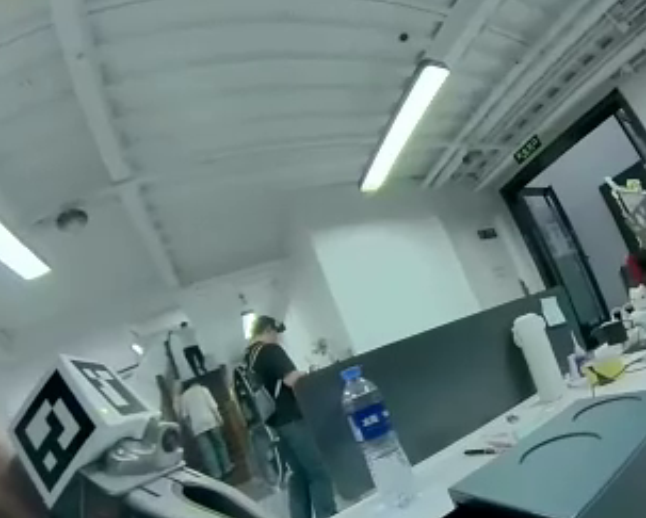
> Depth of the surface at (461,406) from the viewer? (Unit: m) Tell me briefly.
Roughly 0.556 m.
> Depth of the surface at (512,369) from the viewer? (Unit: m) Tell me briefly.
Roughly 0.617 m.
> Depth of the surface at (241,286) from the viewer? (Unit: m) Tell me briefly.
Roughly 3.905 m.
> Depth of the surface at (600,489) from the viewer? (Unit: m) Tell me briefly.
Roughly 0.121 m.
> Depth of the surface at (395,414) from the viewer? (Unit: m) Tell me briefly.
Roughly 0.526 m.
